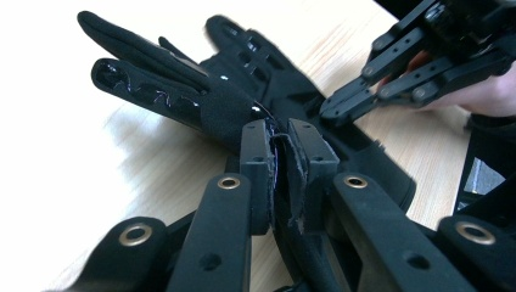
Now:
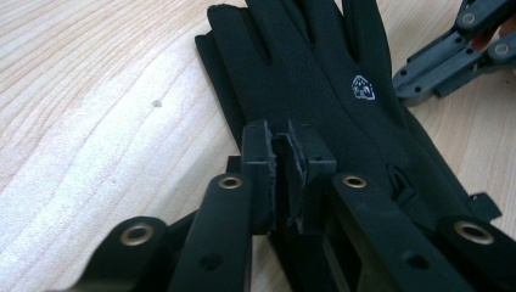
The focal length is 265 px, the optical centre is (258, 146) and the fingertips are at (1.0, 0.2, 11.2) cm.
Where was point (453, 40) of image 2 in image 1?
[358, 83]
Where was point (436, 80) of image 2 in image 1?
[348, 108]
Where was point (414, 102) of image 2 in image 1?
[335, 122]
